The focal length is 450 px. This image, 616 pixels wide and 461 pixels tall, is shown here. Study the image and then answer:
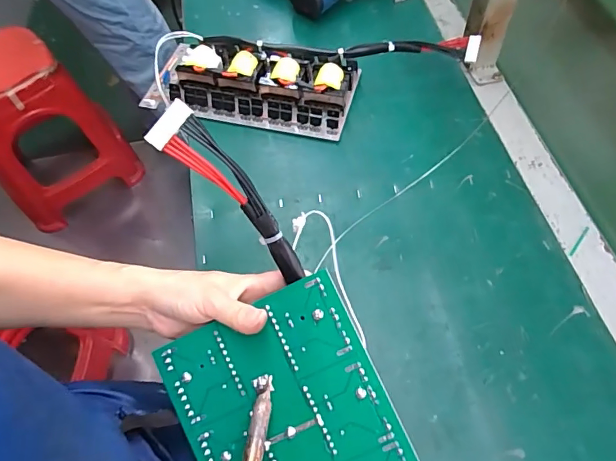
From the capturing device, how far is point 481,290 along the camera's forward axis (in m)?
0.467

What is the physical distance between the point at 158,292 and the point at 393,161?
1.127 feet

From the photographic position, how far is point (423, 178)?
1.770 feet

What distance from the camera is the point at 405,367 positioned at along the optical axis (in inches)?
17.09

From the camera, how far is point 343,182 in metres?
0.547

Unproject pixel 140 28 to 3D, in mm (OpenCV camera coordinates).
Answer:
(-393, -479, 1039)

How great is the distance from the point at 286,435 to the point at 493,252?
29.9 cm

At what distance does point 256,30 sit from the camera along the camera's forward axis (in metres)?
0.735

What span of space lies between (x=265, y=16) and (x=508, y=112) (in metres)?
0.419

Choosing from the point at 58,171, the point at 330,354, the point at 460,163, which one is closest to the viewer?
the point at 330,354

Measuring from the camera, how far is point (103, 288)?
13.14 inches

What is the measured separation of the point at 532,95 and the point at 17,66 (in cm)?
115.2

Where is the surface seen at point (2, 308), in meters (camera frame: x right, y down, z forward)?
(-0.217, 0.055, 0.325)

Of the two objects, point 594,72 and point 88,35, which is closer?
point 594,72

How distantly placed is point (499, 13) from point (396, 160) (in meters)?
0.231

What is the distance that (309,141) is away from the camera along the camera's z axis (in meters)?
0.583

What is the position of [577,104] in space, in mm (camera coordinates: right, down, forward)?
(368, -174, 601)

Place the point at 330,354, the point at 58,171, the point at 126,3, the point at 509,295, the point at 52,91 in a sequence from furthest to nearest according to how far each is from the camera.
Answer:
the point at 58,171, the point at 52,91, the point at 126,3, the point at 509,295, the point at 330,354

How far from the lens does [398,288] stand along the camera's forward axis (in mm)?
476

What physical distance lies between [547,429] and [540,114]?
416 mm

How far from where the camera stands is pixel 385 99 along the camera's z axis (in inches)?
24.52

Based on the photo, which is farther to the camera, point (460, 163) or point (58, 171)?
point (58, 171)
